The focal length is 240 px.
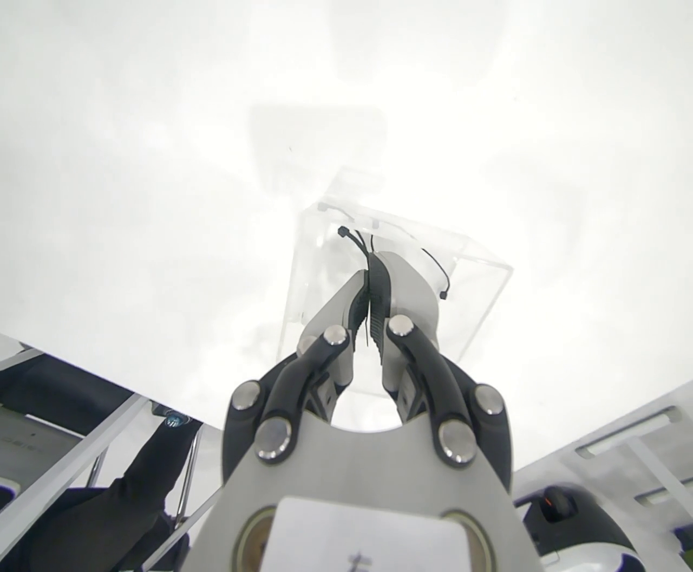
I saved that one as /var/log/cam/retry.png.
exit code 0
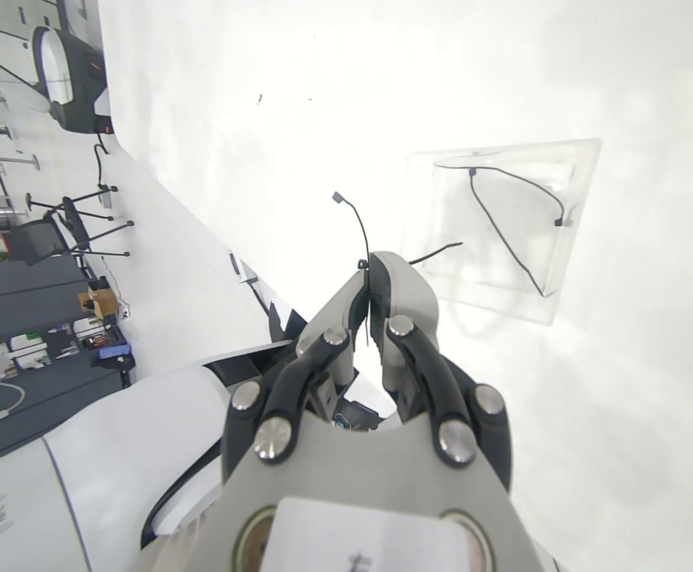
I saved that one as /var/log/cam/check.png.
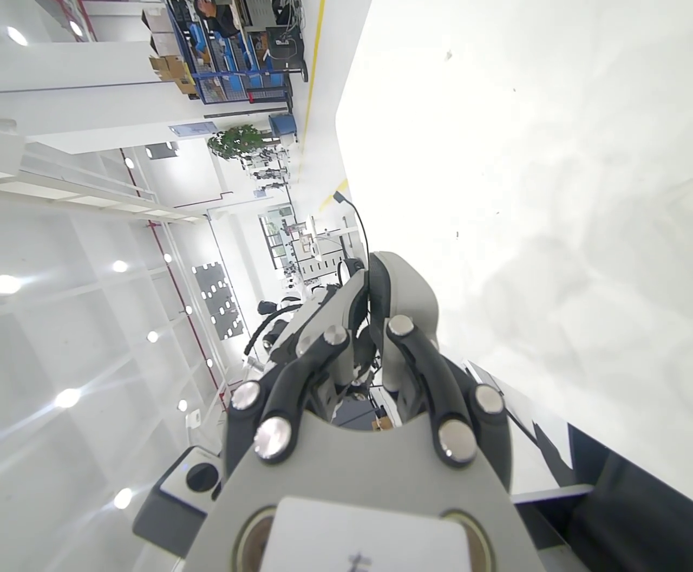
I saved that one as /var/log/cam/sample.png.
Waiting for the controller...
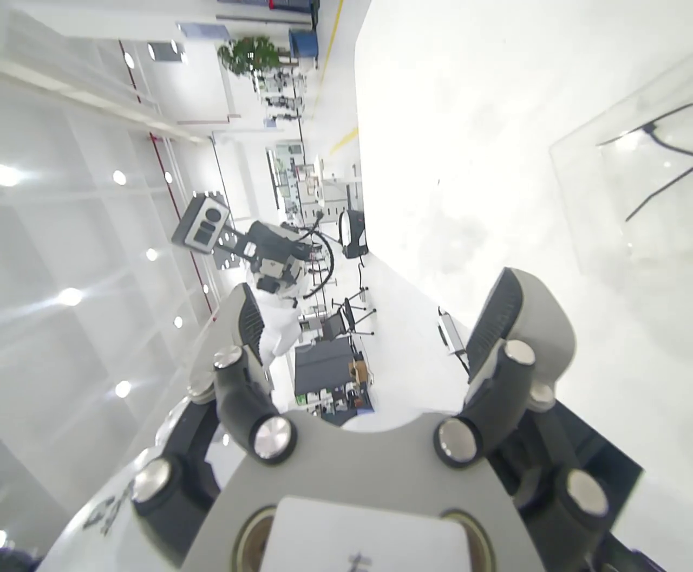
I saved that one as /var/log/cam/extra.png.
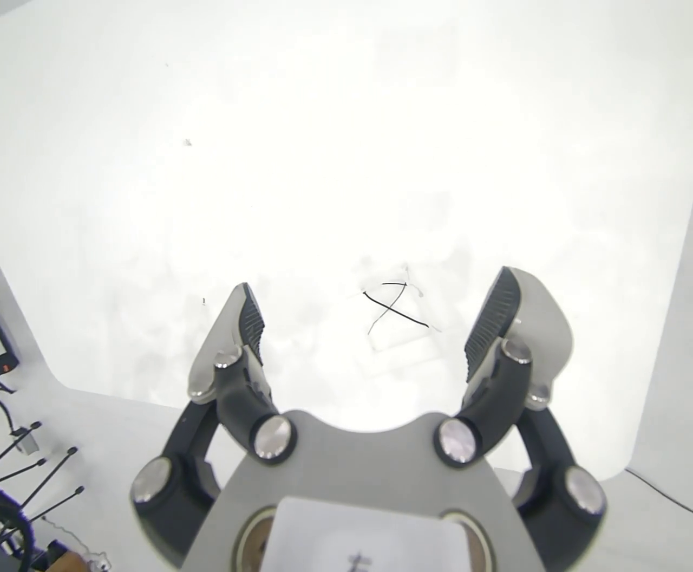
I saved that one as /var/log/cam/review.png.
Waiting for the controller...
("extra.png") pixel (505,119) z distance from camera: 243 mm
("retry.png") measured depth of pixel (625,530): 1627 mm
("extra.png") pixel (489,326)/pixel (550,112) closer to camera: Pixel (489,326)
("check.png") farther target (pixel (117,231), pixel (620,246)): Pixel (117,231)
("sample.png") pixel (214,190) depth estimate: 5843 mm
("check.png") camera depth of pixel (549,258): 155 mm
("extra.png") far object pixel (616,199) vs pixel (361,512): Pixel (616,199)
